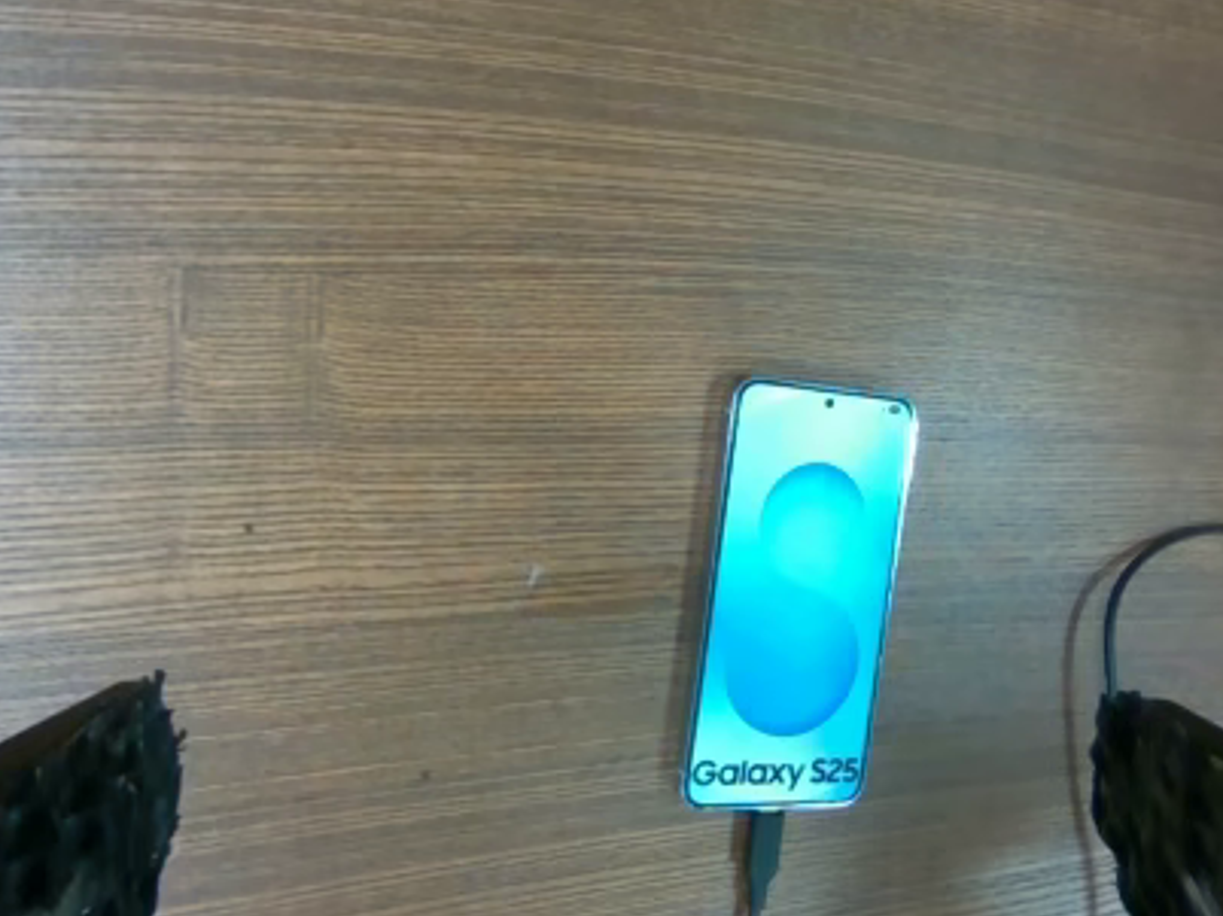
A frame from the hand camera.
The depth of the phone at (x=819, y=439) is 33.5 cm.
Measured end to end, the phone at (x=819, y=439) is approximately 14.6 cm.
